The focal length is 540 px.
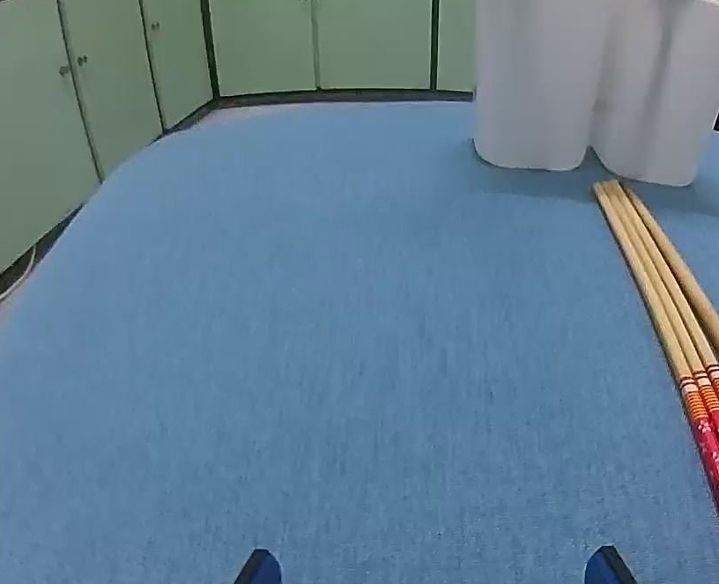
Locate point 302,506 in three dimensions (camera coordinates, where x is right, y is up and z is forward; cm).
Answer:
(-1.6, -5.6, 13.5)

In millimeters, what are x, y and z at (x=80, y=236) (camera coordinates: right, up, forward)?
(-156, 38, 275)

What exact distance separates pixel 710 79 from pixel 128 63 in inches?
69.72

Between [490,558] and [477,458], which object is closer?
[490,558]

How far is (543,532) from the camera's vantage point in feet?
0.40

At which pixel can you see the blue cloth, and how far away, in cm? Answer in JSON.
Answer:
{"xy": [344, 360], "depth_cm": 17.8}

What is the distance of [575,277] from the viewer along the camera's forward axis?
0.21 metres

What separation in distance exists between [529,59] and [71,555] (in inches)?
11.24

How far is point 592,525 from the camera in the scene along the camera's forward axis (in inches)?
4.81

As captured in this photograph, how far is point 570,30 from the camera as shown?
0.24m

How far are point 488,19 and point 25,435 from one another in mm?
277

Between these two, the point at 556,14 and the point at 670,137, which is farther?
the point at 670,137

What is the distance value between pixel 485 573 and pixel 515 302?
0.11 metres

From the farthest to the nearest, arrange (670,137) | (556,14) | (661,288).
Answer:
(670,137), (556,14), (661,288)

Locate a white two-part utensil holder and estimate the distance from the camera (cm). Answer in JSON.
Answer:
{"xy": [600, 69], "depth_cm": 25.7}

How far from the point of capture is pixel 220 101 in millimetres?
2230

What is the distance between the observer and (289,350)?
0.18 m

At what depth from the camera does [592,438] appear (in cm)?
14.5

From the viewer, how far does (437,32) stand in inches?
74.17
